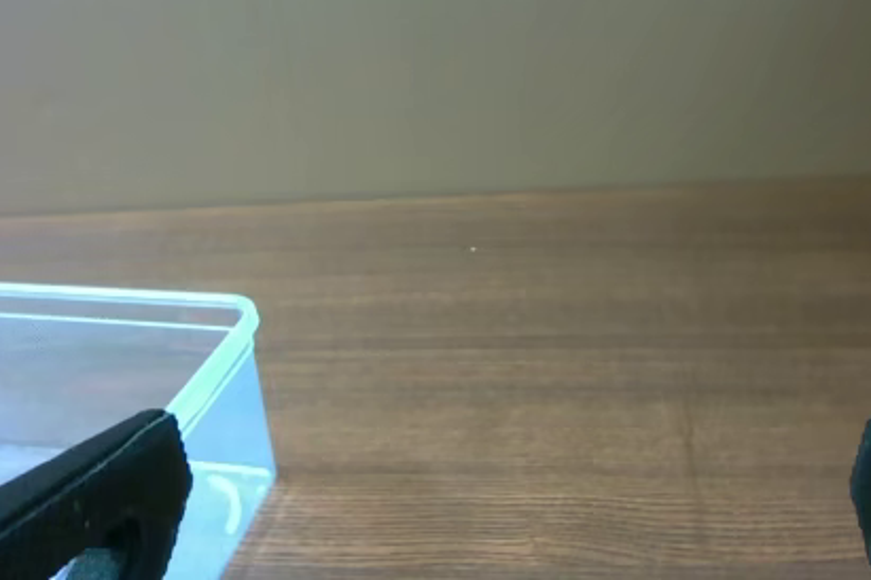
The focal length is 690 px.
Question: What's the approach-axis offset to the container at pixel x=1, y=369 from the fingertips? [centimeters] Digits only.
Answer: 22.0

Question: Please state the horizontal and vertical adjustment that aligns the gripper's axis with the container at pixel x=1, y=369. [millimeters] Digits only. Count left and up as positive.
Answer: [279, -165]

